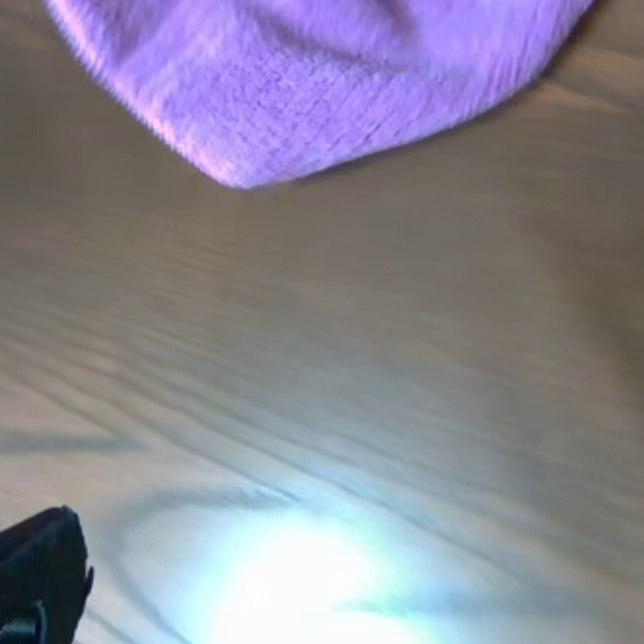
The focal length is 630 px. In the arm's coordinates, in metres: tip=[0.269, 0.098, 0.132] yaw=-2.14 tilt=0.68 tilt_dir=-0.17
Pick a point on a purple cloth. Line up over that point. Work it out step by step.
Purple cloth: at (283, 78)
Spot straight below the gripper: (506, 504)
Gap right in the picture ≈ -0.089 m
Gap up in the picture ≈ 0.177 m
Picture right, in the arm's axes = (cos(yaw), sin(yaw)) = (cos(-2.14), sin(-2.14)) = (-0.539, -0.842)
Picture up, in the arm's axes = (-sin(yaw), cos(yaw)) = (0.842, -0.539)
Move = gap right × picture right + gap up × picture up = -0.089 × (-0.539, -0.842) + 0.177 × (0.842, -0.539) = (0.197, -0.020) m
New position = tip + move = (0.269, 0.098) + (0.197, -0.020) = (0.466, 0.078) m
Length of the move = √(0.197² + (-0.020)²) = 0.198 m
Lined up already (within 0.02 m)? 0.198 ≥ 0.02, so no
